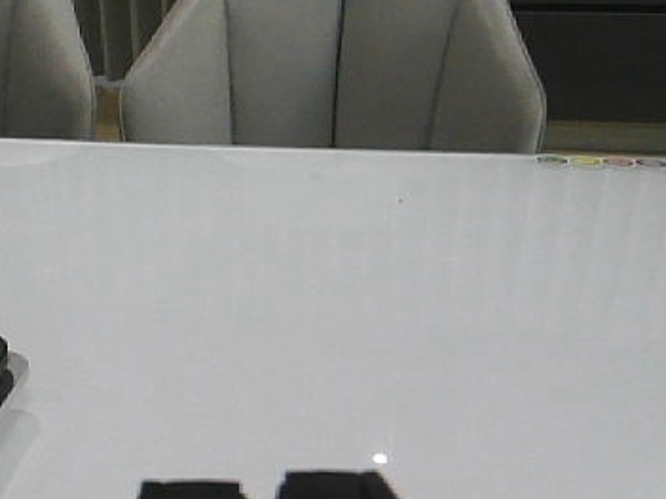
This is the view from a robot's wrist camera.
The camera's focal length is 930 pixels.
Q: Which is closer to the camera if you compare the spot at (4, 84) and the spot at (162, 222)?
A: the spot at (162, 222)
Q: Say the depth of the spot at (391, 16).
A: approx. 114.0 cm
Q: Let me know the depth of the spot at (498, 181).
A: approx. 80.8 cm
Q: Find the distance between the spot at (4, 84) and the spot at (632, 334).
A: approx. 84.9 cm
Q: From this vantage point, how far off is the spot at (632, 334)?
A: approx. 56.6 cm
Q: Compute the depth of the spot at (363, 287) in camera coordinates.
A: approx. 61.1 cm
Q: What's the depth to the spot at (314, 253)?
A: approx. 66.0 cm
